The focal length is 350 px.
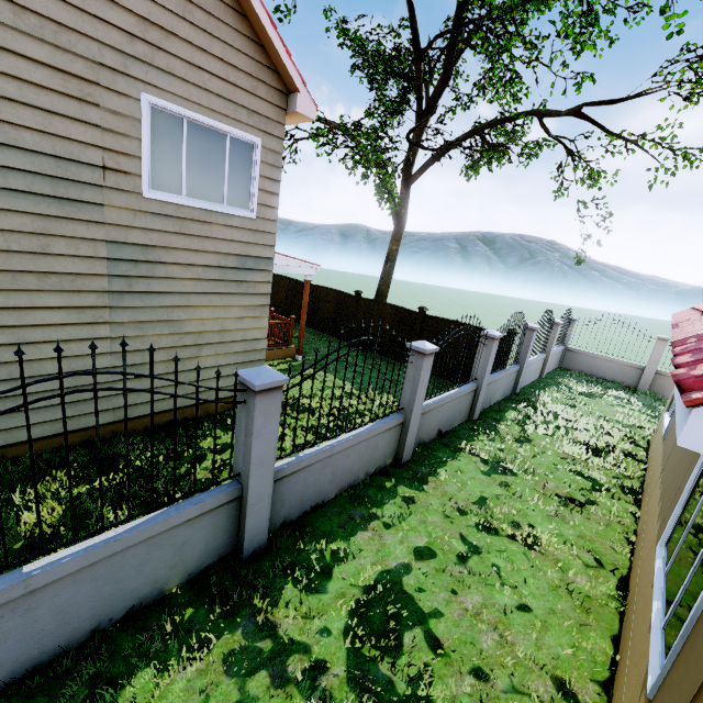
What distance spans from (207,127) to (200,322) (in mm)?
3301

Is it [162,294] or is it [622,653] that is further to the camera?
[162,294]

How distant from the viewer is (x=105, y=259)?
209 inches

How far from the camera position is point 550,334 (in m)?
13.7

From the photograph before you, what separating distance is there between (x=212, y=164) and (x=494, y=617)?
7.74 meters

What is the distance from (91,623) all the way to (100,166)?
5.50 meters

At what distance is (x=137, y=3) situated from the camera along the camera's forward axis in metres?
4.72

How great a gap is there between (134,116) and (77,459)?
17.0ft

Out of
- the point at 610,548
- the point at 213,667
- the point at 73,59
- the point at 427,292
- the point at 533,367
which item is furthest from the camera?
the point at 427,292

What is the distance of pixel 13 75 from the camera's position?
4117 mm

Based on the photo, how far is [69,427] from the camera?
5.60 meters

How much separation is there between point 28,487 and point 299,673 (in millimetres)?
4331

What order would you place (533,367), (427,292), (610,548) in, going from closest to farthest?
(610,548) → (533,367) → (427,292)

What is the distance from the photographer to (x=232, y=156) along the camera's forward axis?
6.26m

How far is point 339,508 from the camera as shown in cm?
536

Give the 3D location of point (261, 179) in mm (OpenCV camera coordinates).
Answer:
(-1716, -3295, 6738)

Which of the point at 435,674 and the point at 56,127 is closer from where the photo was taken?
the point at 435,674

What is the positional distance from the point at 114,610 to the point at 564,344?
18003 mm

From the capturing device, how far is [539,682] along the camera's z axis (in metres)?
3.40

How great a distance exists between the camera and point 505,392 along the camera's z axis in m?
11.2

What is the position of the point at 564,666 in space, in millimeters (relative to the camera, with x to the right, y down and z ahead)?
(2201, 3259, 3641)

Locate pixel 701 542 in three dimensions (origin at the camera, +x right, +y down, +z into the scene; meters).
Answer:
(2.78, 1.52, 2.80)

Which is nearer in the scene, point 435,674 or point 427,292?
point 435,674
